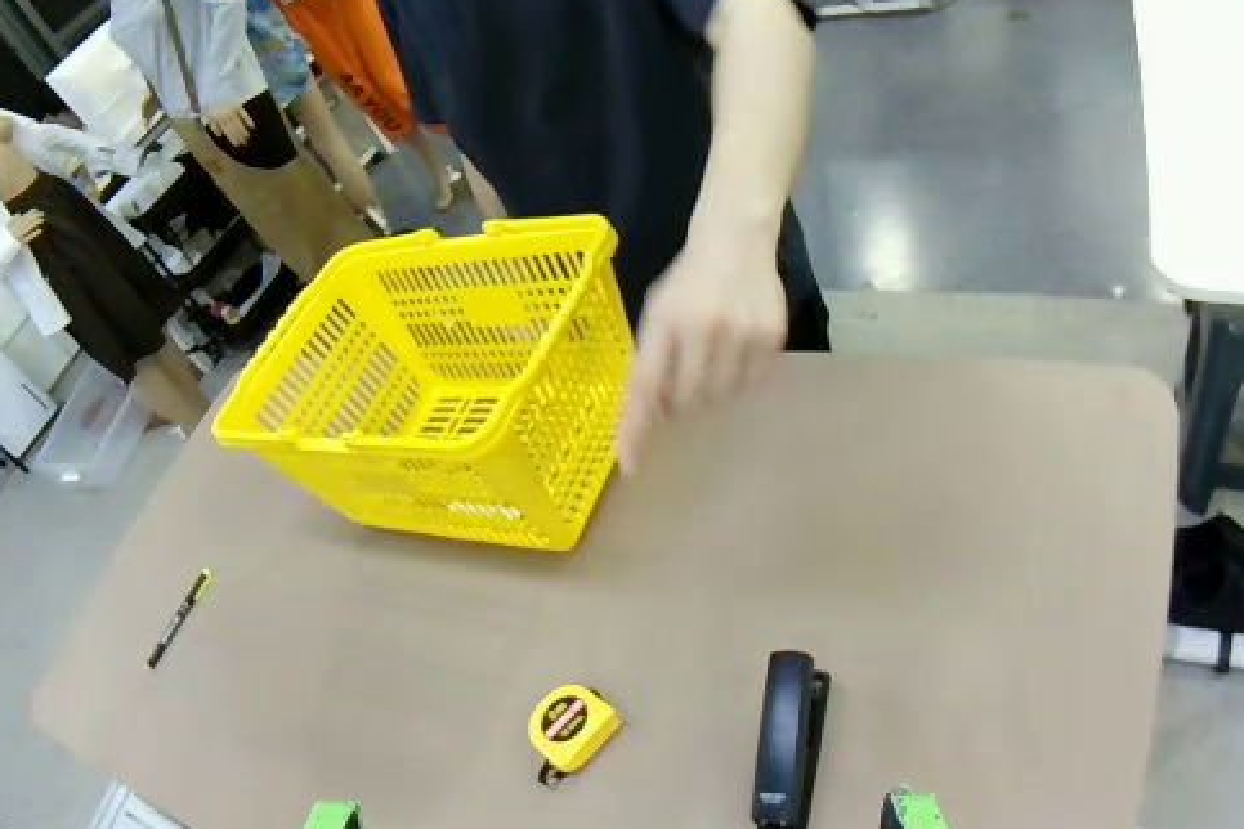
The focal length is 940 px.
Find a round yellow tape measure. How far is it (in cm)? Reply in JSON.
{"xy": [573, 722], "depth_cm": 67.6}
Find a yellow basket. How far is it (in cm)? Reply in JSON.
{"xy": [441, 382], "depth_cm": 99.9}
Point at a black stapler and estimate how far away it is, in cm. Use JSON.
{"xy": [797, 691], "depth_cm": 58.6}
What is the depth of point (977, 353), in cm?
192.6
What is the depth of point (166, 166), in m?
2.79
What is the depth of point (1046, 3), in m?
2.67
